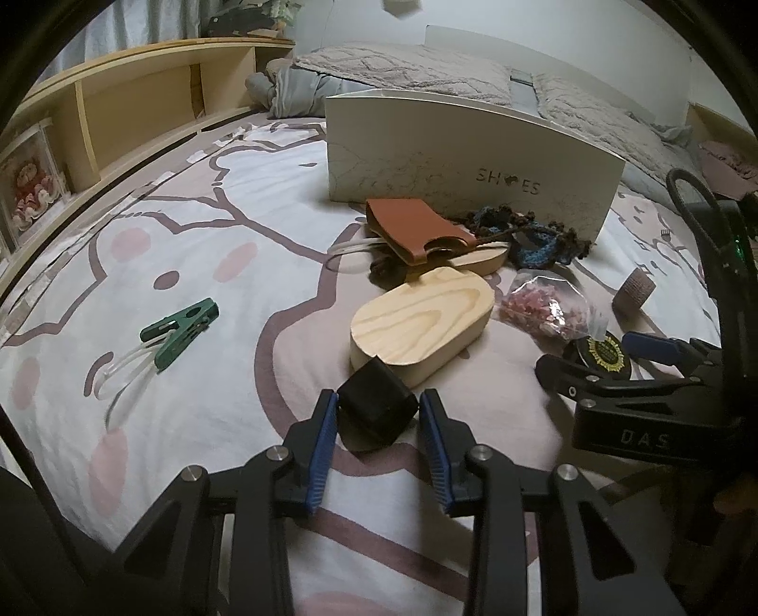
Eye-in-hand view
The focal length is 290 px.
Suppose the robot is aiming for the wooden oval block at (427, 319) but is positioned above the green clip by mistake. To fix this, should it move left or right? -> Right.
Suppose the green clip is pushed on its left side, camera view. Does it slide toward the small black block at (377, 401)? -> Yes.
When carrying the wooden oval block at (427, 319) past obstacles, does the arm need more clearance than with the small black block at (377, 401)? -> Yes.
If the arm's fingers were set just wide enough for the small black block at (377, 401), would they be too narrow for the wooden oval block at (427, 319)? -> Yes.
